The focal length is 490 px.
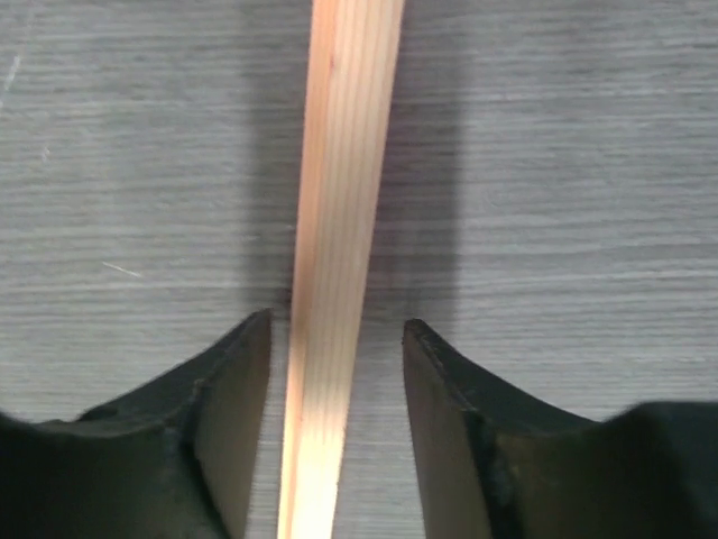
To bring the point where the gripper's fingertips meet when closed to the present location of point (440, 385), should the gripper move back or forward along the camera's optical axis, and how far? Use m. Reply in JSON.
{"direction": "back", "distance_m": 0.059}

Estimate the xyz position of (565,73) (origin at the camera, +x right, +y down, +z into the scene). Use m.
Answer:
(0.053, -0.050, 0.126)

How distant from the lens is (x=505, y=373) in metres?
0.16

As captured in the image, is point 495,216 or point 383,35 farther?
point 495,216

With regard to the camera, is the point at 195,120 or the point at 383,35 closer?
the point at 383,35

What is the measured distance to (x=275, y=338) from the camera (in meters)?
0.16

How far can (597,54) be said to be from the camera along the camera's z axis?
12.4 centimetres

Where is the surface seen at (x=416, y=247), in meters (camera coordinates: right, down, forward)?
(0.017, -0.006, 0.146)

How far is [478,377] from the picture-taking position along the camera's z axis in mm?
96

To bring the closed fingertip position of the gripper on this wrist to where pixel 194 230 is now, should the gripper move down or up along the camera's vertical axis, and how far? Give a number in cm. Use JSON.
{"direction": "up", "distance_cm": 2.9}

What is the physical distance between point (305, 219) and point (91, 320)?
0.09 m

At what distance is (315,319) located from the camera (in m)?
0.13

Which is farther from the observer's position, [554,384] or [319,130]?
[554,384]

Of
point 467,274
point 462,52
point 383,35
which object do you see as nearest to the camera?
point 383,35

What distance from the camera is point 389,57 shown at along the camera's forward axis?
105 millimetres

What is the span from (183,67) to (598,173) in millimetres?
116

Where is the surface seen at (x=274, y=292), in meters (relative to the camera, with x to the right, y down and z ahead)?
(-0.027, 0.007, 0.153)

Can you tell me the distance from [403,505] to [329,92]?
6.20 inches

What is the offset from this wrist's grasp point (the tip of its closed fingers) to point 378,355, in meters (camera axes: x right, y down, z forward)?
(0.014, 0.011, 0.013)

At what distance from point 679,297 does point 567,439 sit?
0.13m

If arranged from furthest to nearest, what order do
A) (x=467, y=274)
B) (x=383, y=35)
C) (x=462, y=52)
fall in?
(x=467, y=274) → (x=462, y=52) → (x=383, y=35)

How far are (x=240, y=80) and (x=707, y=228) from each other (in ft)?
0.45

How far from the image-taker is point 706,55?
0.12 meters

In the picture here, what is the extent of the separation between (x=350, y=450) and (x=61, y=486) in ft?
0.48

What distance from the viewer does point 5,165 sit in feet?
0.45

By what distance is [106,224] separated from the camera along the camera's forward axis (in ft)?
0.48

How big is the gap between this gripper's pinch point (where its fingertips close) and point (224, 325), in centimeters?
3.8
